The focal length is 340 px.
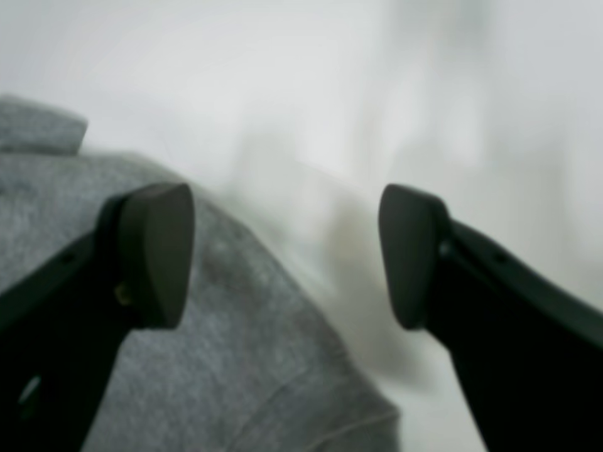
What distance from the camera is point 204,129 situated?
0.165 metres

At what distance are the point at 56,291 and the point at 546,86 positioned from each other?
0.564 ft

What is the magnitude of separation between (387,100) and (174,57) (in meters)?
0.114

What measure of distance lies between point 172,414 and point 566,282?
0.501 ft

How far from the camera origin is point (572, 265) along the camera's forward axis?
120mm

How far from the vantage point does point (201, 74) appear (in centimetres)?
17.3

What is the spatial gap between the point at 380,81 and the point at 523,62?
0.182ft

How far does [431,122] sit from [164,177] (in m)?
0.122

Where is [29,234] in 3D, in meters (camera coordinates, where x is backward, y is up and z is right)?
(-0.139, -0.004, -0.115)

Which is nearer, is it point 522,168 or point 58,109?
point 522,168

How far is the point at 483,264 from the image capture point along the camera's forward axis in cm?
6.8

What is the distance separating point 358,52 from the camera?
15.8cm

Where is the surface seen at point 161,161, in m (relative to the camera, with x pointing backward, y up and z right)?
(-0.165, 0.031, -0.069)

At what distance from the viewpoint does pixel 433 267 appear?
7.6 cm

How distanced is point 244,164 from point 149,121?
0.060 metres

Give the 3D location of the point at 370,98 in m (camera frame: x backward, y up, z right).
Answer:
(-0.151, 0.055, 0.030)

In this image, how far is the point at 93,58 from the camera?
191mm

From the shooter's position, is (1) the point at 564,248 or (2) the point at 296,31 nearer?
(1) the point at 564,248

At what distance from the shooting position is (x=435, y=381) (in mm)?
121

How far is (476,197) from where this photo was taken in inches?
5.19
